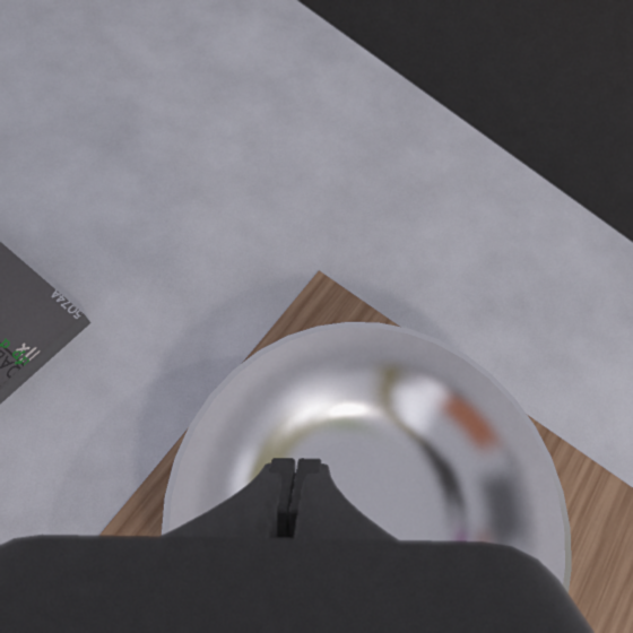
Is the camera more than 110 cm away from point <631, 201>?
no
The bowl at <381, 440> — depth? Round it.
Along the camera's viewing axis, the bowl at <381, 440> is 29 cm out.
Report the point-to-point distance between point <337, 276> and the bowl at <381, 440>. Round it.
Point <337, 276> and the bowl at <381, 440> are 11 cm apart.
Am I right that point <551, 3> is closer to the camera than point <565, 556>, or not?
no
How far off is point <506, 43> from whoever took this picture? Round it.
The camera sees point <506, 43> at a depth of 58 cm.
Is the camera closer to point <337, 276> than to point <594, 8>?
yes
Tell me how far it is between point <565, 556> and point <594, 88>. Round it.
The actual distance between point <565, 556> and point <594, 88> is close to 51 cm.
From this vantage point, how far off is point <594, 88>? Round it.
The distance between the camera and point <594, 88> comes out to 55 cm.
